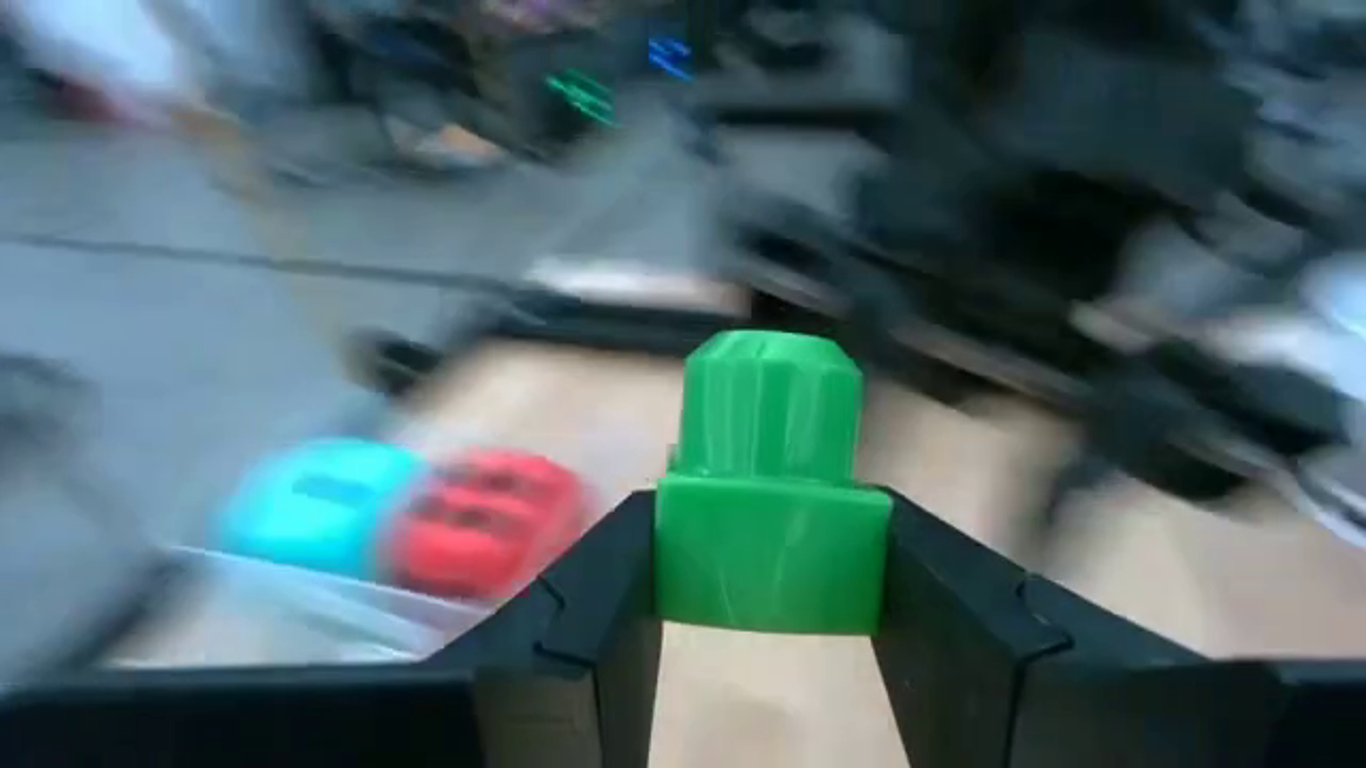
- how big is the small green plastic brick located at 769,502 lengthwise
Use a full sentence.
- The longest visible dimension of the small green plastic brick located at 769,502 is 4.1 centimetres.
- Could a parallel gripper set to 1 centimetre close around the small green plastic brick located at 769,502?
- No.
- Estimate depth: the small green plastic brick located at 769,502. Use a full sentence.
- The depth of the small green plastic brick located at 769,502 is 8.9 centimetres.
